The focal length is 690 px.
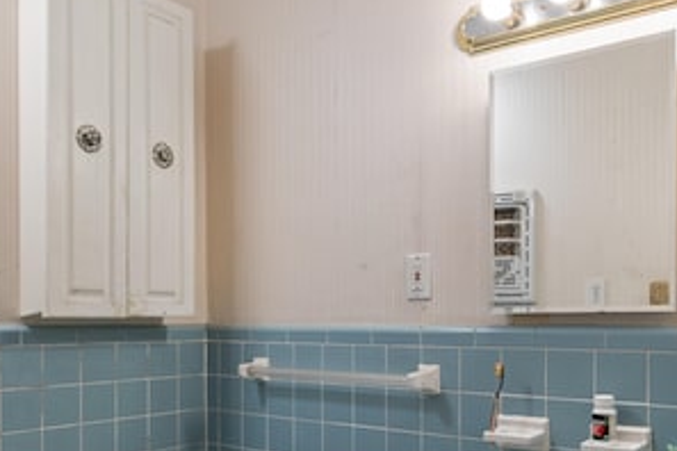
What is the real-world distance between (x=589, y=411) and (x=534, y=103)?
27.6 inches

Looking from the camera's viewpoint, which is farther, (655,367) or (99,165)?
(99,165)

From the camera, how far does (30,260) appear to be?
5.82ft

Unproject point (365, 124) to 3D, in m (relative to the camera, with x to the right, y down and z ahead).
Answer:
(0.08, -0.27, 1.93)

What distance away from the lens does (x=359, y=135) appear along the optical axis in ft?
6.39

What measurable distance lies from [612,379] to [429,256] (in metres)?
0.55

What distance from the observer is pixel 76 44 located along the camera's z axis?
1.89 metres

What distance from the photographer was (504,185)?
1.61 meters

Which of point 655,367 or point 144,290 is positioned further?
point 144,290

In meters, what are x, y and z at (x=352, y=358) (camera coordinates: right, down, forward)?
(0.04, 0.37, 1.87)

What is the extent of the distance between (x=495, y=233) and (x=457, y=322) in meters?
0.25

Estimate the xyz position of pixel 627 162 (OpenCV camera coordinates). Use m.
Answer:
(0.61, -0.13, 1.45)

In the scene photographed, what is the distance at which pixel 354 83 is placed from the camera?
6.48ft

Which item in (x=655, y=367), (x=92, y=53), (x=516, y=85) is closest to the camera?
(x=655, y=367)

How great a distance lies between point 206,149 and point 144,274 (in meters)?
0.54

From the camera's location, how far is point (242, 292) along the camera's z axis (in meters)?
2.19

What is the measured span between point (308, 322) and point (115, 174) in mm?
671

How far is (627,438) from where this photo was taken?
1365 millimetres

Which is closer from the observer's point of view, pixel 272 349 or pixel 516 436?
pixel 516 436

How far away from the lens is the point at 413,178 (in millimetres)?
1819

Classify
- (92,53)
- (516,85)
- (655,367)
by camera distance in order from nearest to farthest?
(655,367) → (516,85) → (92,53)

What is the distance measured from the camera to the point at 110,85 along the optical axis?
195cm

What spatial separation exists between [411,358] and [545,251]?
450 millimetres
